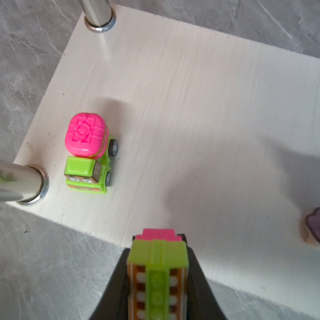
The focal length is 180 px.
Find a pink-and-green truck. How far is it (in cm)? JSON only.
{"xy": [158, 266], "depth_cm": 7.1}
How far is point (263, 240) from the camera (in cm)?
13.6
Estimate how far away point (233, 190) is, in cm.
14.3
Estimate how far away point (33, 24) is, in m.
0.26
